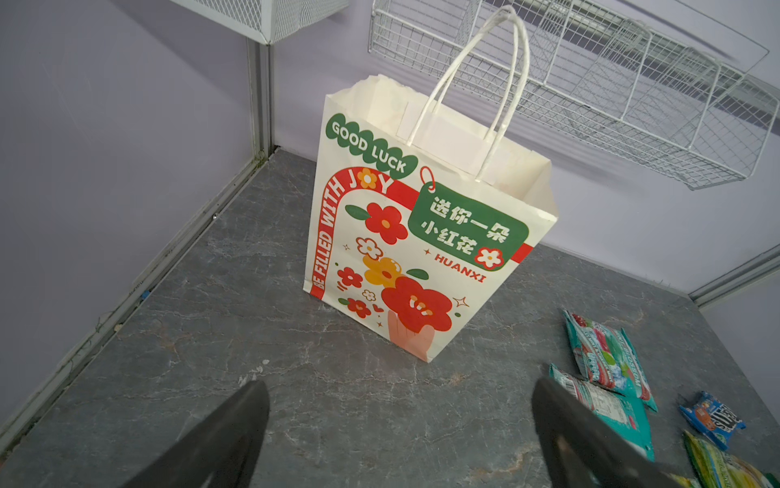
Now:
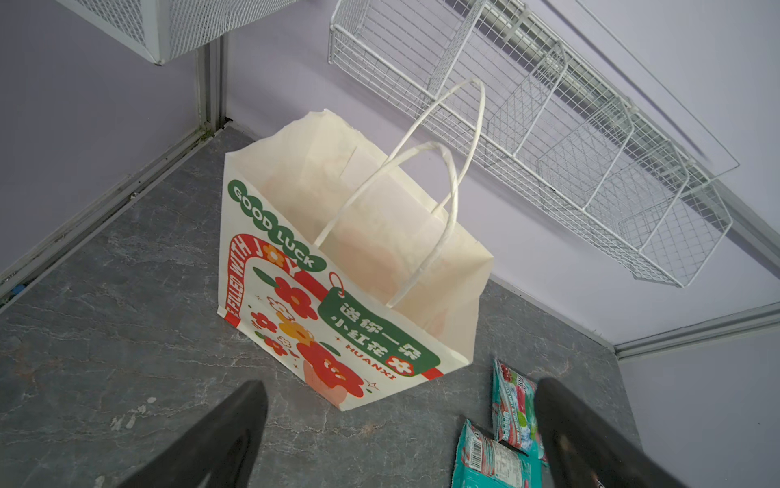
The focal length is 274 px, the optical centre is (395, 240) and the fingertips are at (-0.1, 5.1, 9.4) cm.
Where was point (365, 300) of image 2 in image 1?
[455, 181]
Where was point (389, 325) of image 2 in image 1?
[477, 205]
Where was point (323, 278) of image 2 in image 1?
[414, 179]
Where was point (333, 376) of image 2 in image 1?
[419, 315]
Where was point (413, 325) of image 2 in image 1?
[500, 194]
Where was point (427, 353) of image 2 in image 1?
[515, 226]
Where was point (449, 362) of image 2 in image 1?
[537, 227]
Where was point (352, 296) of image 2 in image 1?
[442, 185]
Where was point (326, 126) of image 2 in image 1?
[380, 89]
